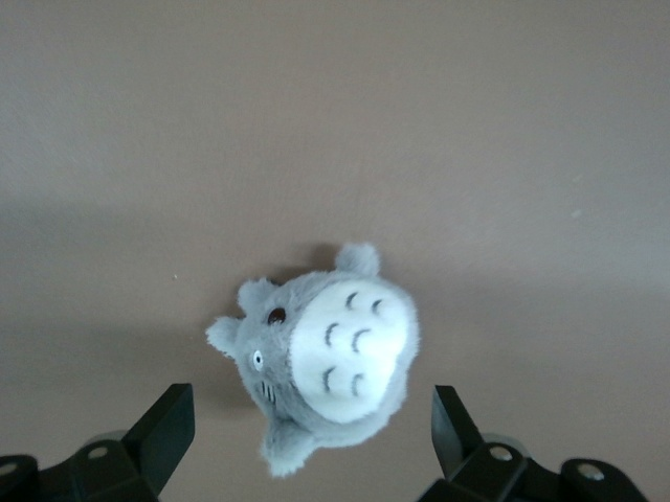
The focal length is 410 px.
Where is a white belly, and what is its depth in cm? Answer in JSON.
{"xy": [330, 350], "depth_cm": 17.4}
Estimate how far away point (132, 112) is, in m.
0.212
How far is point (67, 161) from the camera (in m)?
0.207
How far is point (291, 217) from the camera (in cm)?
23.4
